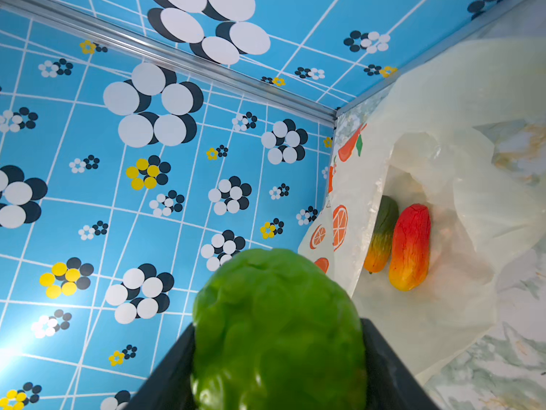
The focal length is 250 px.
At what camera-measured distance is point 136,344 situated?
61.3 centimetres

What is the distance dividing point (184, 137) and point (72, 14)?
1.101ft

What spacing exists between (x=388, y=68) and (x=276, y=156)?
13.54 inches

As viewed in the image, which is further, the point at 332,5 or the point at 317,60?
the point at 317,60

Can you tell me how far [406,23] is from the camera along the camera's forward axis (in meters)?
0.41

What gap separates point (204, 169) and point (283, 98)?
300 mm

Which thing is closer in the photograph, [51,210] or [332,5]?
[332,5]

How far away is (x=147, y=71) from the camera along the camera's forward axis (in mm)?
611

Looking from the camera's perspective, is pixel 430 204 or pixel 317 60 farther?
pixel 317 60

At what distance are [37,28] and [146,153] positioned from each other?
33.4 cm

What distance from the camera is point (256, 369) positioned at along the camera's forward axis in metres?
0.07

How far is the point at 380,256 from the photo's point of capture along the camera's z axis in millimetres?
412

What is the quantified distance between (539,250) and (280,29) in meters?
0.51

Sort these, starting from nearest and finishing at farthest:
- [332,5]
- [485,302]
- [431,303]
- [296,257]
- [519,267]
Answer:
[296,257], [519,267], [485,302], [431,303], [332,5]

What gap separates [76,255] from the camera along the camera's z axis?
571mm

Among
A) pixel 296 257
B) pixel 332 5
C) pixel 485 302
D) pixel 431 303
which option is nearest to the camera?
pixel 296 257

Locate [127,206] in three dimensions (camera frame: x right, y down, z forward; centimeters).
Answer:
(-35.7, 0.2, 60.2)

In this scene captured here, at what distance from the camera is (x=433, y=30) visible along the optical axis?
413 millimetres

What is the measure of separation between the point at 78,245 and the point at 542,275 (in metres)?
0.79

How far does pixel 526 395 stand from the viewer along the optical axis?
24.4 cm

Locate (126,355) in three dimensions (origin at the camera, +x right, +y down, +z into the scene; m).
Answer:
(-0.354, 0.341, 0.607)

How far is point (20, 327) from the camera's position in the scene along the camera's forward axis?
54.4 centimetres

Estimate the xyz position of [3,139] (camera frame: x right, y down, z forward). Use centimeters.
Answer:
(-58.0, -13.2, 52.6)
